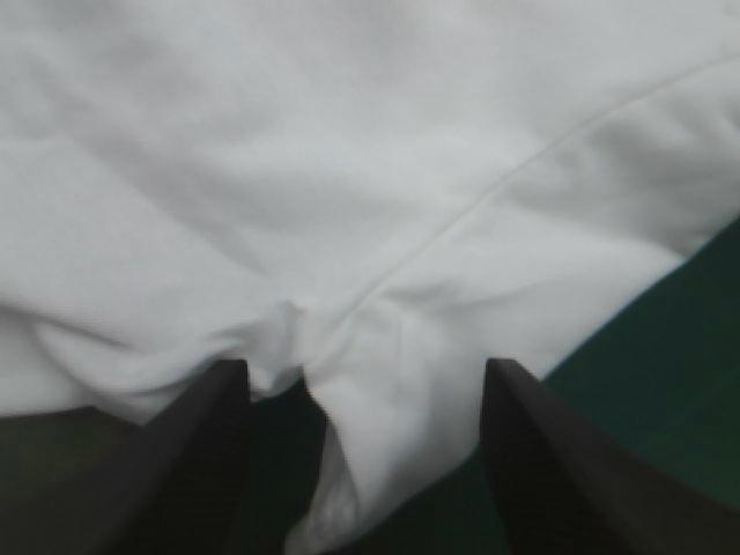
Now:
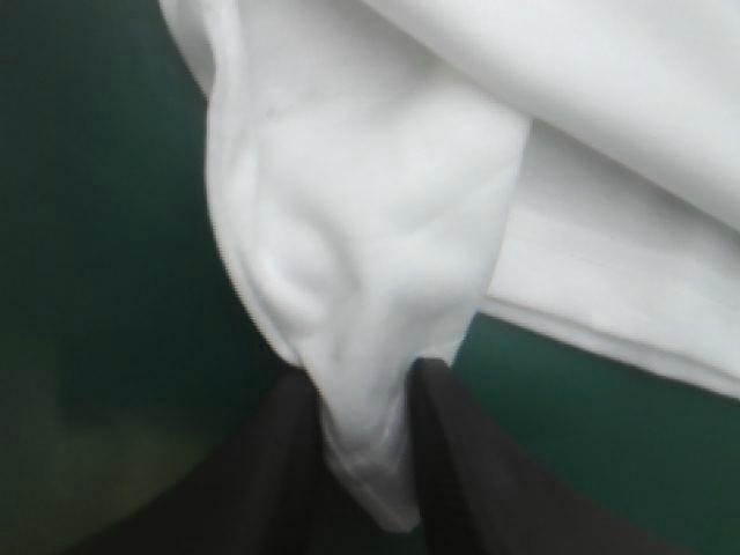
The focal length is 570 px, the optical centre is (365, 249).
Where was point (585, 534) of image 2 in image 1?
on the gripper
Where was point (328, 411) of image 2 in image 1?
moved
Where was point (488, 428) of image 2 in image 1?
on the gripper
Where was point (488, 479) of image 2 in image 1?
on the gripper
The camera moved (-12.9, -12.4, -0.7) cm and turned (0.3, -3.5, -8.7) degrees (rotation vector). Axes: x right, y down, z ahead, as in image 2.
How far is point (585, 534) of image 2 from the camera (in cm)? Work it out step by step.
In image 1: it moves with the camera, so can't triangulate
Estimated depth ≈ 6.1 cm
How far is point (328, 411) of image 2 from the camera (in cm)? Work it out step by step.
In image 1: it moved, so can't triangulate
Estimated depth ≈ 10.5 cm
